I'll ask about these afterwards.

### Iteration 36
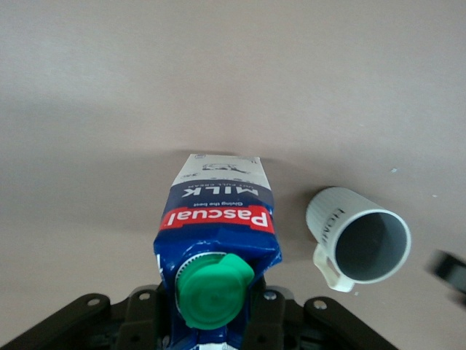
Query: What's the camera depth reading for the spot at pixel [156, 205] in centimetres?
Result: 35.8 cm
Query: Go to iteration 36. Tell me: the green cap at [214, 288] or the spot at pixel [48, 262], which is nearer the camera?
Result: The green cap at [214, 288]
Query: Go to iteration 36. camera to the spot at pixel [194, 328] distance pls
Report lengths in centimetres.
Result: 12.5 cm

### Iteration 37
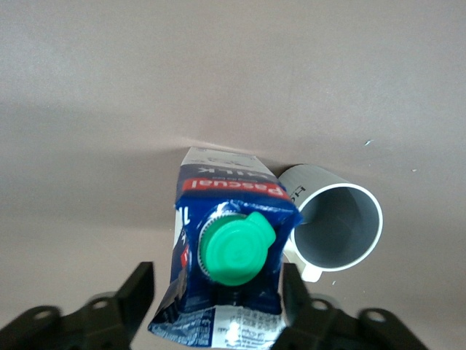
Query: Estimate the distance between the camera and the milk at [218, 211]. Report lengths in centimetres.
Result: 13.5 cm
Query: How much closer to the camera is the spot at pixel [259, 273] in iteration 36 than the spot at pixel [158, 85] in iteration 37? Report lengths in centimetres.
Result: 16.7 cm
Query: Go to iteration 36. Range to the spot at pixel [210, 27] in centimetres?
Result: 31.4 cm
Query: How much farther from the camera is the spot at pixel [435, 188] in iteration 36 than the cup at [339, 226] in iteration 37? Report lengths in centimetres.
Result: 8.1 cm
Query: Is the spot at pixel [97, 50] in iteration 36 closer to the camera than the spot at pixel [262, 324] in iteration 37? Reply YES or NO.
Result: NO
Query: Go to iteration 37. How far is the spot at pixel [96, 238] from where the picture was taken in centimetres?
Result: 32.6 cm
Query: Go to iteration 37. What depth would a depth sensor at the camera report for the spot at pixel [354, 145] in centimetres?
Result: 32.3 cm
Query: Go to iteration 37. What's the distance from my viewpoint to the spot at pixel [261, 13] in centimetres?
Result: 28.2 cm
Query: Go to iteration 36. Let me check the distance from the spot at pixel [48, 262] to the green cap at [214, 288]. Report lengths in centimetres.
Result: 35.0 cm
